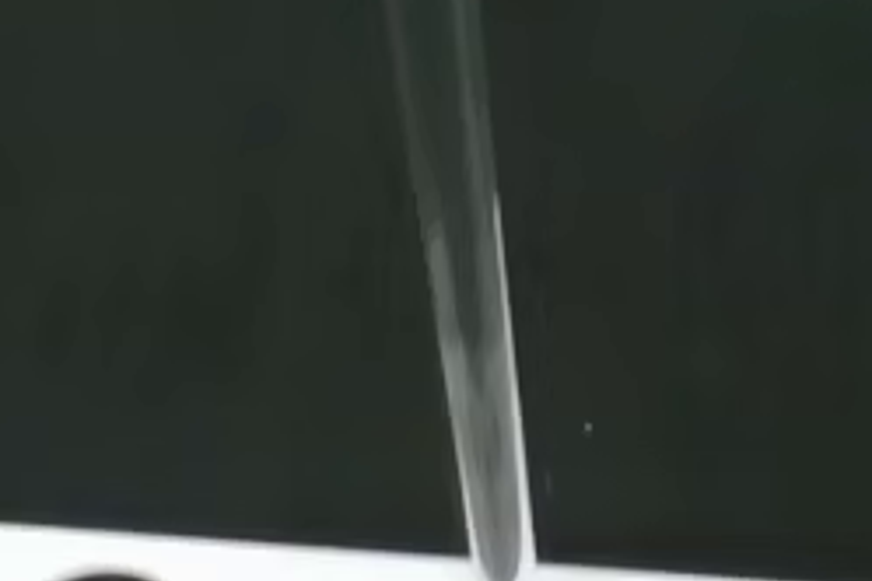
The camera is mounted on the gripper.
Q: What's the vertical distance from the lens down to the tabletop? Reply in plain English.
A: The camera is at 353 mm.
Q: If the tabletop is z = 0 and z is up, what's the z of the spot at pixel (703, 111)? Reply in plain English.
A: Its height is 0 mm.
